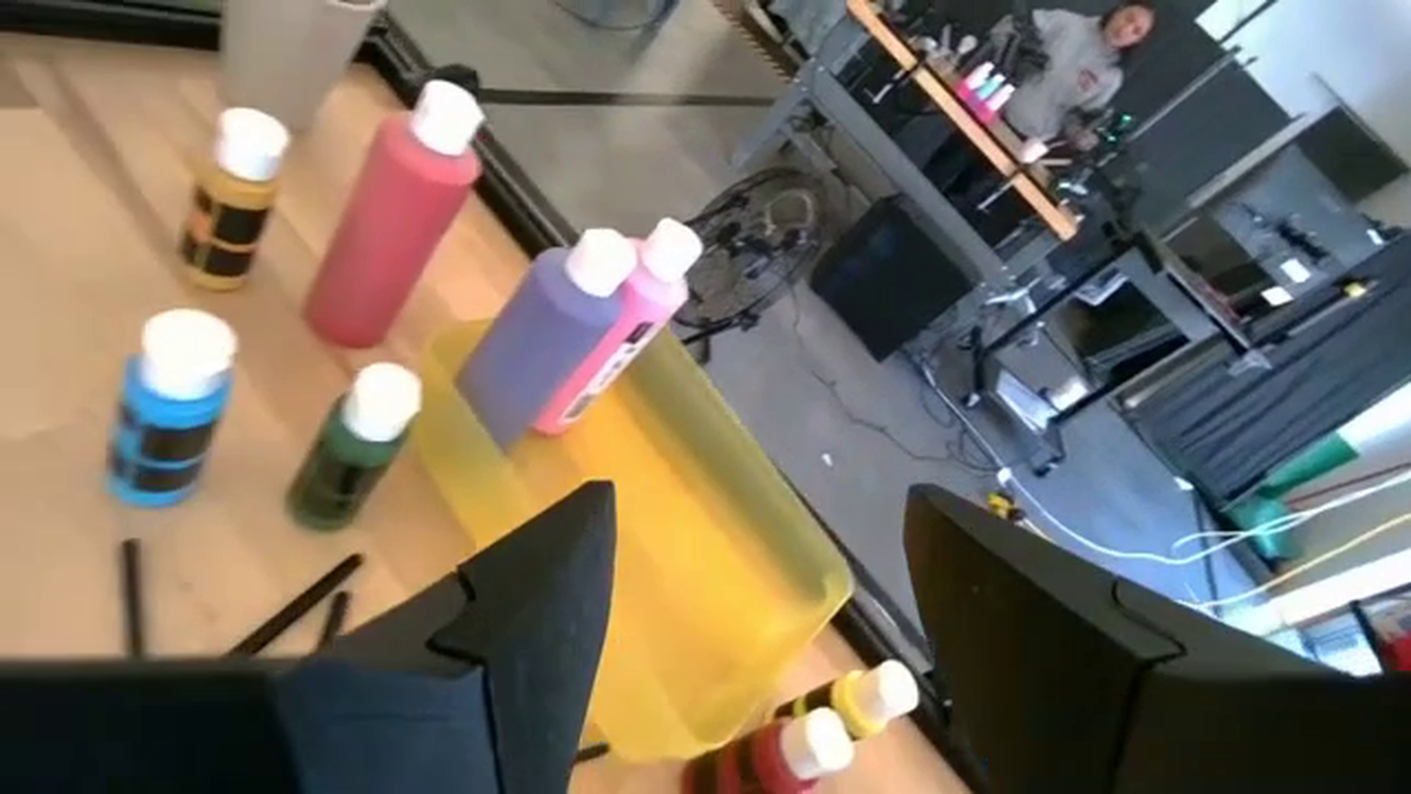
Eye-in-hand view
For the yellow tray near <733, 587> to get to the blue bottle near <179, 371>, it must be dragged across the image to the left.
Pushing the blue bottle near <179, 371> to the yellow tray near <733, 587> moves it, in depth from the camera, farther
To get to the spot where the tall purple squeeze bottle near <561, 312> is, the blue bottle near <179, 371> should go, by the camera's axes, 121 millimeters to the right, 30 millimeters up and 84 millimeters forward.
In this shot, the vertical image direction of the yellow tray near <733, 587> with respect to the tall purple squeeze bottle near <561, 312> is down.
